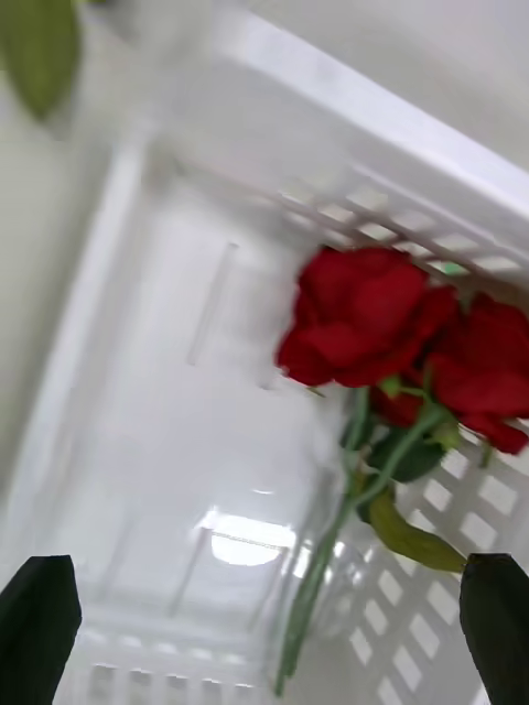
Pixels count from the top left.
| far object the broad green leaf at (388,524) vs the red rose at (369,314) | broad green leaf |
| the red rose at (369,314) est. width (centimeters) | 7.2 |
